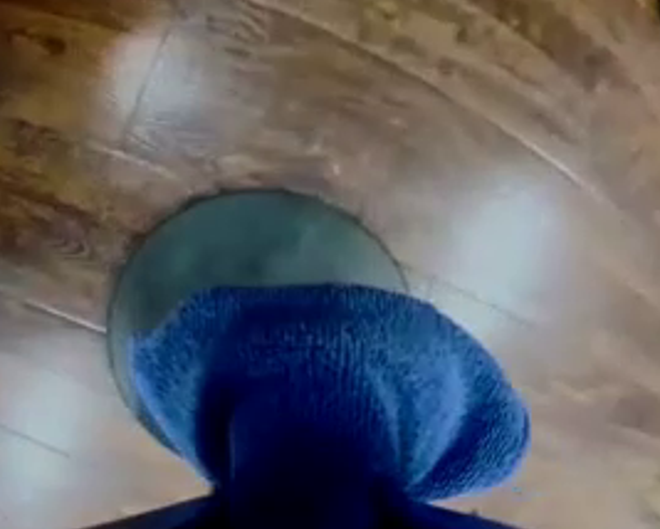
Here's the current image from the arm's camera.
Operator: Estimate the camera's range to the spot at pixel <53, 411>. Report lengths in centimeters. A rough figure will do. Say it as you would aloud.
Robot: Thirty-one centimetres
Operator: Tell me whether the spot at pixel <626, 134> is closer to the camera than the spot at pixel <43, 25>. (yes/no)
Robot: No
Operator: nearer the camera? the spot at pixel <95, 154> or the spot at pixel <594, 401>
Robot: The spot at pixel <95, 154>
Operator: How far from the camera would you say the spot at pixel <646, 233> is? Report lengths in centimeters. A rough figure will do. Say it as you would aloud.
Robot: Forty centimetres
Operator: Is the spot at pixel <255, 273> more distant from the camera than 20 centimetres? (yes/no)
Robot: Yes
